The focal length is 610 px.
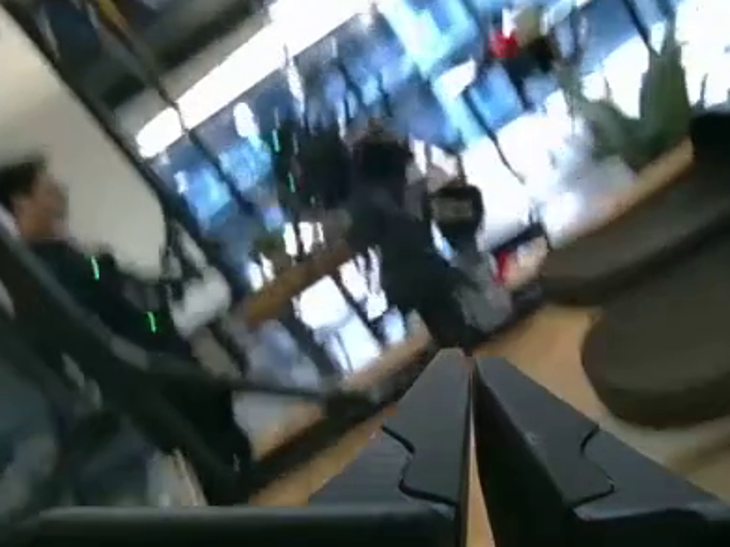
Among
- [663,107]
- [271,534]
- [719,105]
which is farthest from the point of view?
[663,107]

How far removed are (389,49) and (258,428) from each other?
10.186ft

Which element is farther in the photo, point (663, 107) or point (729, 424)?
point (663, 107)

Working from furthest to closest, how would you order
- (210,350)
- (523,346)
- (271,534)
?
(210,350)
(523,346)
(271,534)

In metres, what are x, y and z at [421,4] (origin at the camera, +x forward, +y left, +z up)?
(3.520, -0.334, 1.571)

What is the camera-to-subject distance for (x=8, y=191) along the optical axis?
197.2 centimetres

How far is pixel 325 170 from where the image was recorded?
0.60m

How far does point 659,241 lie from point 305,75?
3506 millimetres

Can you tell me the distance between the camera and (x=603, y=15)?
328.4 centimetres

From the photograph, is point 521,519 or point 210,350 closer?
point 521,519

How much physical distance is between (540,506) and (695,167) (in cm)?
38.5

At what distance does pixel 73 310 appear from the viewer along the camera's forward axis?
70.7 cm

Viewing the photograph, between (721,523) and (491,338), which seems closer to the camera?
(721,523)

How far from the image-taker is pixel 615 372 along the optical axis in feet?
0.87

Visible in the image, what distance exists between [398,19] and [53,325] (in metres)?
3.28

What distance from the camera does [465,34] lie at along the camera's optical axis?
350.5 centimetres

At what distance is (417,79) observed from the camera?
3531mm

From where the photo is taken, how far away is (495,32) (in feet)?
11.12

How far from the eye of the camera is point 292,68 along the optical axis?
3.58 metres

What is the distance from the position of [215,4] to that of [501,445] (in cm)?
406.7

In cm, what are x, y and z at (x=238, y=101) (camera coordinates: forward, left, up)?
(357.2, 71.8, 98.8)

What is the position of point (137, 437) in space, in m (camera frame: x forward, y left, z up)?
(0.784, 0.281, -0.204)

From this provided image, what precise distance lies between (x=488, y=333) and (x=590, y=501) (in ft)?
2.26
